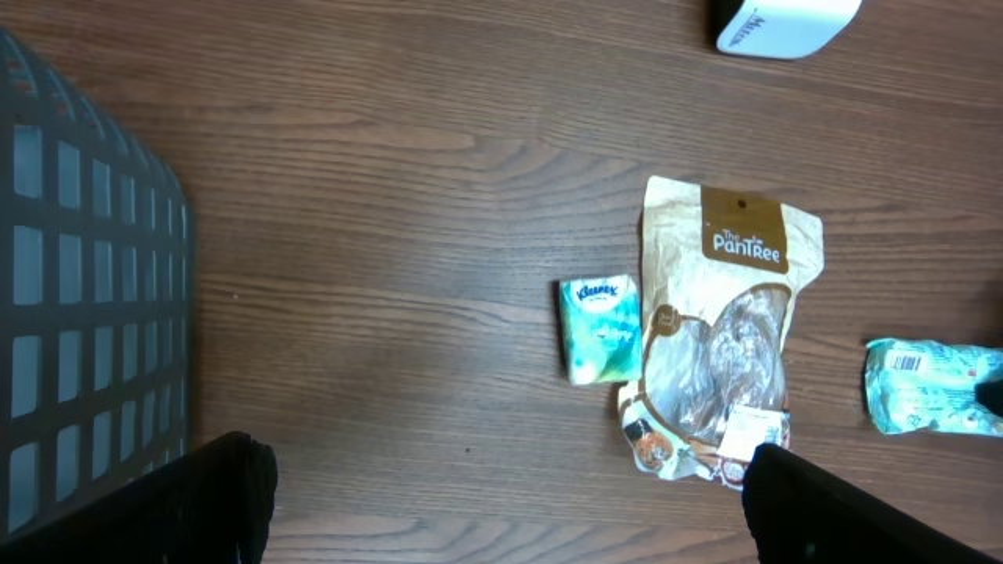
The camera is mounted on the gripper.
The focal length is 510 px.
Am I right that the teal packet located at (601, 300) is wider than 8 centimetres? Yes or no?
No
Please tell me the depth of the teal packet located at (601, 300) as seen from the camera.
The distance between the camera and the teal packet located at (601, 300) comes out to 36.0 centimetres.
